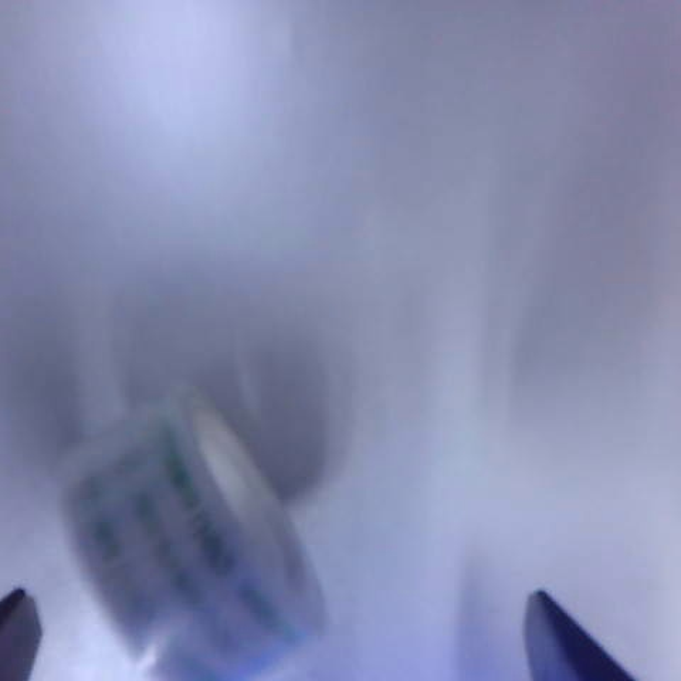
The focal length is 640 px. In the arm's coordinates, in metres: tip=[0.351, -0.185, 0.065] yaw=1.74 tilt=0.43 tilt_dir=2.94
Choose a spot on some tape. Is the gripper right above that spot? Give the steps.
Tape: pixel (189, 532)
Going straight down, the gripper lands at: (277, 596)
Offset right in the picture ≈ -0.012 m
Offset up in the picture ≈ 0.010 m
Picture right, in the arm's axes = (cos(yaw), sin(yaw)) = (cos(1.74), sin(1.74)) = (-0.168, 0.986)
Picture up, in the arm's axes = (-sin(yaw), cos(yaw)) = (-0.986, -0.168)
Move = offset right × picture right + offset up × picture up = -0.012 × (-0.168, 0.986) + 0.010 × (-0.986, -0.168) = (-0.008, -0.014) m
New position = tip + move = (0.351, -0.185) + (-0.008, -0.014) = (0.343, -0.199) m
Distance to move = √((-0.008)² + (-0.014)²) = 0.016 m
Lined up (within 0.02 m)? 0.016 < 0.02, so yes
